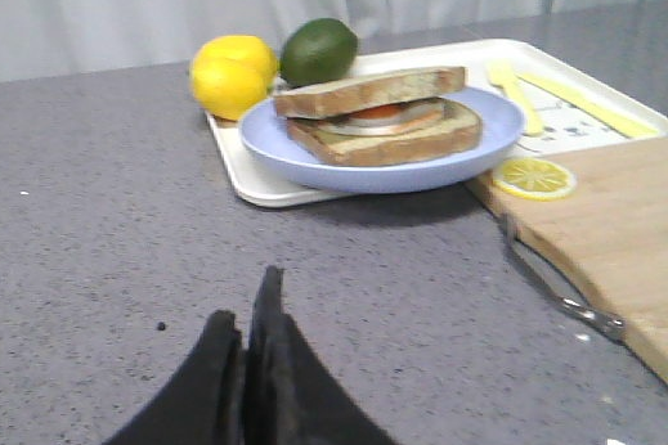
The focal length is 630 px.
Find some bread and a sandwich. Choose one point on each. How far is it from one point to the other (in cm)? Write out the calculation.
Bread: at (343, 95), depth: about 45.7 cm
Sandwich: at (380, 120), depth: about 48.5 cm
Gap in the image plane: about 3.5 cm
Depth gap = 48.5 - 45.7 = 2.8 cm
Total distance = sqrt(gap in the image plane^2 + depth gap^2) = sqrt(3.5^2 + 2.8^2) = 4.5 cm
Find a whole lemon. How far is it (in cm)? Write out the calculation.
Pixel: (225, 85)
Edge pixels: (190, 69), (256, 102)
Apparent size = sqrt((256 - 190)^2 + (102 - 69)^2) = 74 px
Physical size: about 6.9 cm
Distance = focal length * physical size / apparent size = 630 * 6.9 / 74 = 58.7 cm
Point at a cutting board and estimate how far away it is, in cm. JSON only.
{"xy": [604, 236], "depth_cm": 40.9}
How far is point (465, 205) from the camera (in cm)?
47.2
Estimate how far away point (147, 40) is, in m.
0.77
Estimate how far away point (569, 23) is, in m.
0.81
